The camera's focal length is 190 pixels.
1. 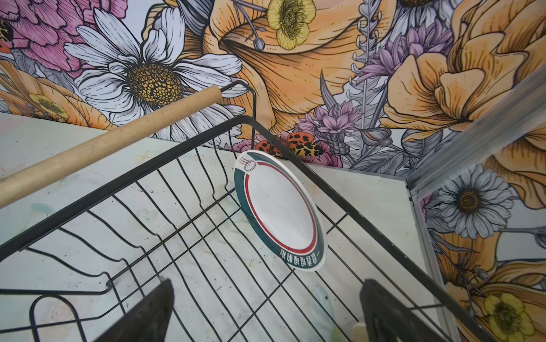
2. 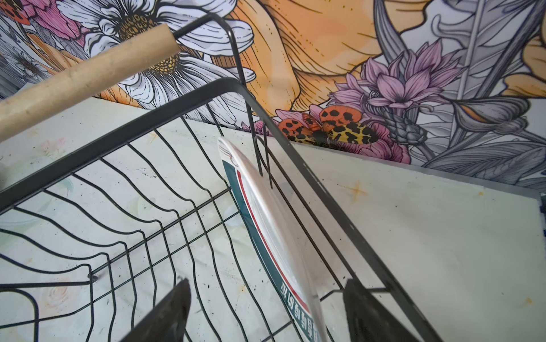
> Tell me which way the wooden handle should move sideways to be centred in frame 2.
right
